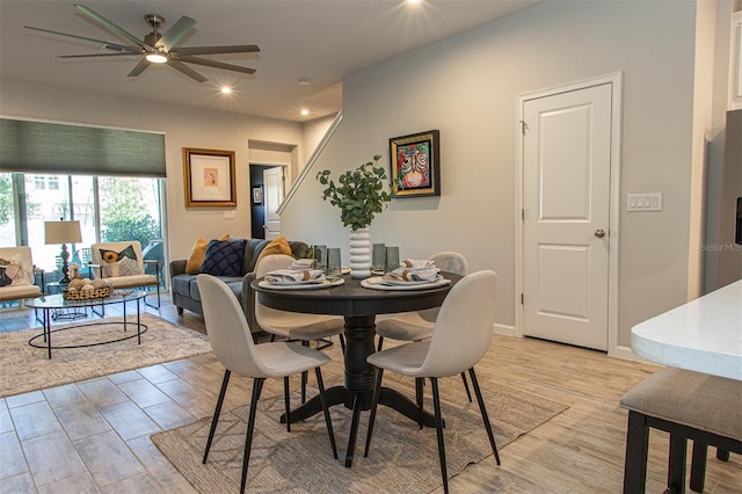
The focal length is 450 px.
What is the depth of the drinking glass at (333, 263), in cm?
233.8
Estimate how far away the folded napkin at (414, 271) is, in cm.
211.3
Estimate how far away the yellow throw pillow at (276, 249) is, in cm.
425.0
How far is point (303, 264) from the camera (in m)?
2.422
